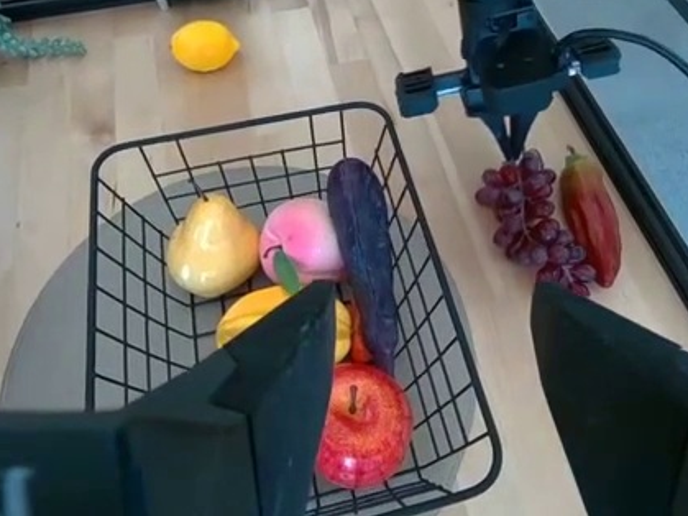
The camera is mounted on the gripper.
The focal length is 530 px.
- TCP lateral offset to the red apple at pixel (365,442): 1.6 cm left
- TCP lateral offset to the pink peach at pixel (299,229): 6.9 cm left
- the red apple at pixel (365,442) depth estimate: 33.5 cm
- jaw tips to the pink peach at pixel (299,229) forward along the gripper's axis: 29.5 cm
